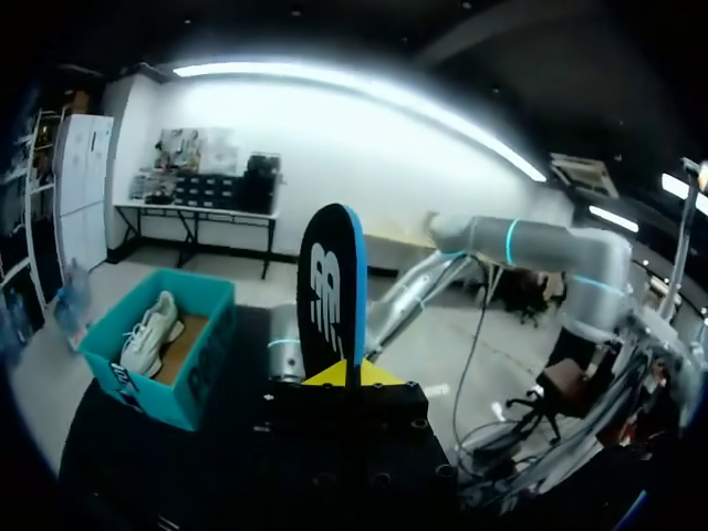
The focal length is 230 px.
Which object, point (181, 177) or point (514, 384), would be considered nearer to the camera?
point (514, 384)

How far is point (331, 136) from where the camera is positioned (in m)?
2.537

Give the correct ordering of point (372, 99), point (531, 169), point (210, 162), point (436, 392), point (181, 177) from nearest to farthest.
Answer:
point (436, 392) < point (181, 177) < point (210, 162) < point (372, 99) < point (531, 169)

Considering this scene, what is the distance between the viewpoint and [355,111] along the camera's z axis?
8.138 feet

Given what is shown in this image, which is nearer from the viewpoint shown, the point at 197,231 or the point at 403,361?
the point at 403,361

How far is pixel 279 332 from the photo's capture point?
0.460 metres

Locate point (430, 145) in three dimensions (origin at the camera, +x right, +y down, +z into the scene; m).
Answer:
(1.072, -1.784, 2.845)

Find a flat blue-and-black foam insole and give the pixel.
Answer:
(333, 278)

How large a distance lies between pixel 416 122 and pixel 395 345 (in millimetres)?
2858

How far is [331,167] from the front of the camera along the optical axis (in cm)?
268.6

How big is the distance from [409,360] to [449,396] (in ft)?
1.617

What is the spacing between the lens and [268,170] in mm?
2225

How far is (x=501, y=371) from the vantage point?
190.9 cm

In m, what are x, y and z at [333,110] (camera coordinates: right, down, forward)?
(-0.270, -2.022, 2.417)

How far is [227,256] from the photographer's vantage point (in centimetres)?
289.5

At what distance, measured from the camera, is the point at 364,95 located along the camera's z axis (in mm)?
2419

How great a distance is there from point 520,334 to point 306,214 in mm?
3474

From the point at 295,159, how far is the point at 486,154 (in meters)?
2.966
